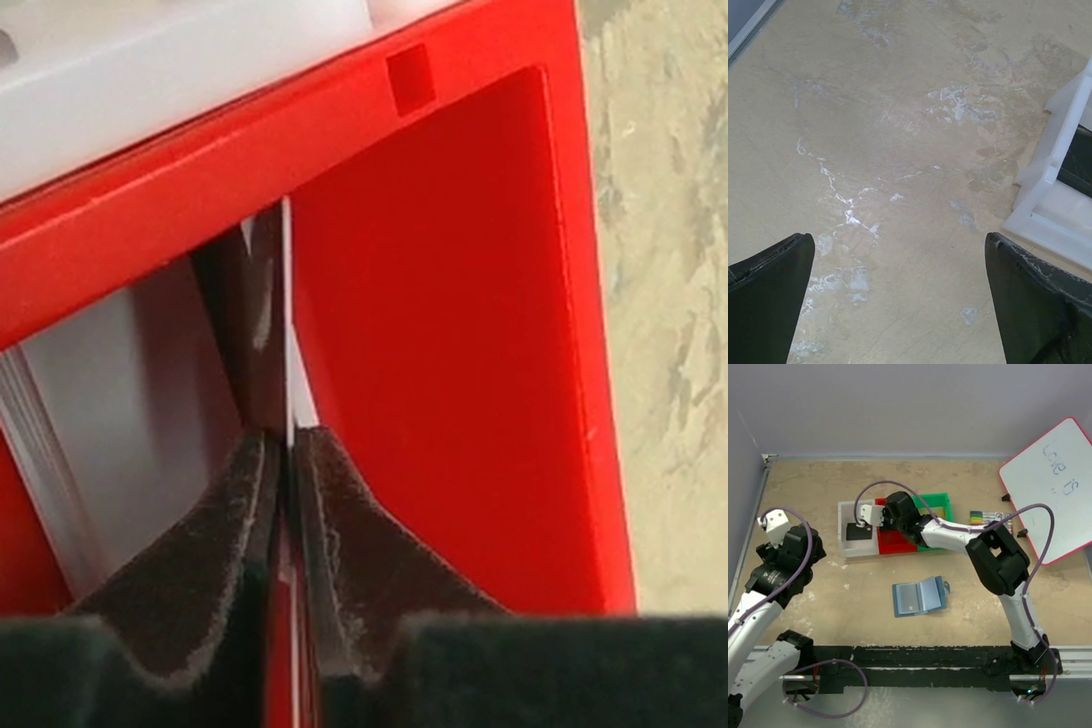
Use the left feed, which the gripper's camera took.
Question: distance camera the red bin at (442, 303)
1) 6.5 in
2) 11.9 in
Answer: 1

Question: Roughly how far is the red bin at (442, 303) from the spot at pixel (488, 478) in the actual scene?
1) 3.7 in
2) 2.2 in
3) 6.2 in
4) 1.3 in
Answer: 4

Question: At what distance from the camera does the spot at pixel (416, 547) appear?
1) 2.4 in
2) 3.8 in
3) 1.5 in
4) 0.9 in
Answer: 2

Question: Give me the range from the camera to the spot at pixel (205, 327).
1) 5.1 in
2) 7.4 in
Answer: 2

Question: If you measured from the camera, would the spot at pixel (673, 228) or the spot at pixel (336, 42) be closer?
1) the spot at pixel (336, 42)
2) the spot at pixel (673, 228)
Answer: 1

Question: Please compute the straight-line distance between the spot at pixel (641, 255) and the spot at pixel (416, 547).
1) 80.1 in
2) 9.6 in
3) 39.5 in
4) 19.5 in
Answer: 2

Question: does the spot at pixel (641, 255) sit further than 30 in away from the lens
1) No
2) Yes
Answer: 1

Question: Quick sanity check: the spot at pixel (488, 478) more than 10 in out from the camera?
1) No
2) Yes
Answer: 1

